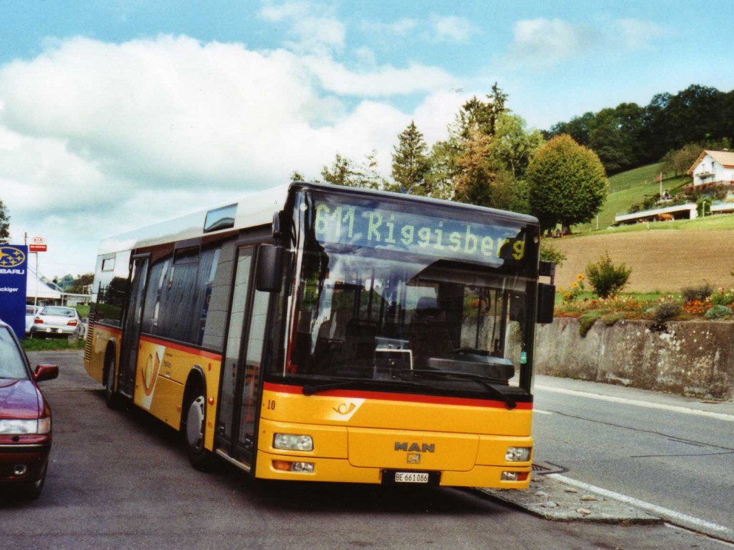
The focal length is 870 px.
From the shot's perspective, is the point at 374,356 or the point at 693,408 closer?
the point at 374,356

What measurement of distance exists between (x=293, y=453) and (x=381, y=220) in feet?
6.80

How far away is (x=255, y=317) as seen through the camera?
782cm

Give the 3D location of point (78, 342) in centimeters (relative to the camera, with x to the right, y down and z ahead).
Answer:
(-1176, 277, 3572)

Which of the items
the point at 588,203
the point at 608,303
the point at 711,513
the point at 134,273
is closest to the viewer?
the point at 711,513

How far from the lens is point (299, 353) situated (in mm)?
7093

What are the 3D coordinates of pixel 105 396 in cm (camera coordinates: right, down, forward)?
(-505, 235, 1692)

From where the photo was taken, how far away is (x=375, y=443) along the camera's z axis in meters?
7.11

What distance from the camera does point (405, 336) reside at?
23.9ft

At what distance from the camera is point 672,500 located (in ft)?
28.6

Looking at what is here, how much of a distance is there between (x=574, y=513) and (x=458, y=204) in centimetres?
293

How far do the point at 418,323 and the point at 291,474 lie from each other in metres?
1.62

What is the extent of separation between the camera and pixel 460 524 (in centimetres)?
726

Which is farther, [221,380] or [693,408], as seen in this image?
[693,408]

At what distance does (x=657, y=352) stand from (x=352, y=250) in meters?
16.8

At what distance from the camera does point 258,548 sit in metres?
6.02

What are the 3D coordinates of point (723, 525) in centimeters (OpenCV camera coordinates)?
(316, 223, 767)

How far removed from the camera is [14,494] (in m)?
7.40

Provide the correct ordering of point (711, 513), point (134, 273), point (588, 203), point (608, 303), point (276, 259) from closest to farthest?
point (276, 259)
point (711, 513)
point (134, 273)
point (608, 303)
point (588, 203)

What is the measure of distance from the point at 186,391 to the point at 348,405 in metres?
3.34

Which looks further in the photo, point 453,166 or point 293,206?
point 453,166

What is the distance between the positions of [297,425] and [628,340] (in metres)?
18.1

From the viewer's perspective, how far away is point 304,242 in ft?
23.6
